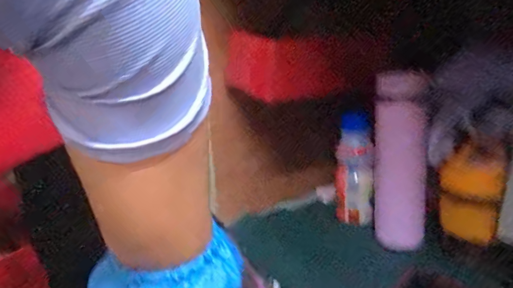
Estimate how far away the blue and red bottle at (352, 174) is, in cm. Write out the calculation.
Edge pixels: (354, 110), (354, 224)
True size ≈ 17.4 cm
Apparent size = 224 - 110 = 114 px
Focal length ≈ 370 px
Depth = focal length · true size / apparent size = 370 · 17.4 / 114 = 56.5 cm
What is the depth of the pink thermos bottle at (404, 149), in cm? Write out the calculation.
Edge pixels: (402, 71), (397, 250)
True size ≈ 23.6 cm
Apparent size = √((402 - 397)² + (250 - 71)²) = 179 px
Depth = focal length · true size / apparent size = 370 · 23.6 / 179 = 48.8 cm
